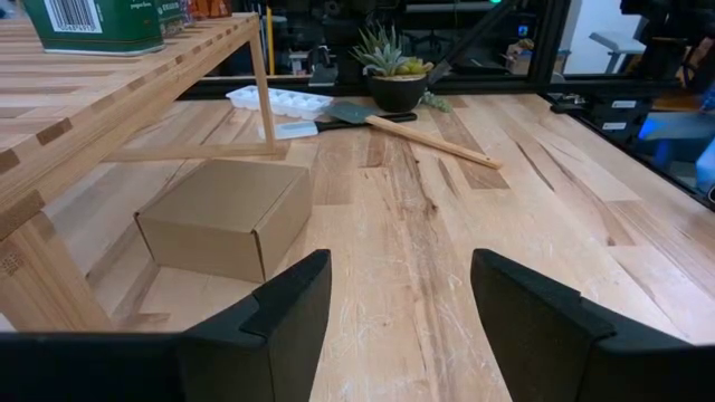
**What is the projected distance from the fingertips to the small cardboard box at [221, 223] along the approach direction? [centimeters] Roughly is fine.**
~16 cm

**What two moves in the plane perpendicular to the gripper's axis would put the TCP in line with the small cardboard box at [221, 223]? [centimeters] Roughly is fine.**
left 12 cm / down 5 cm

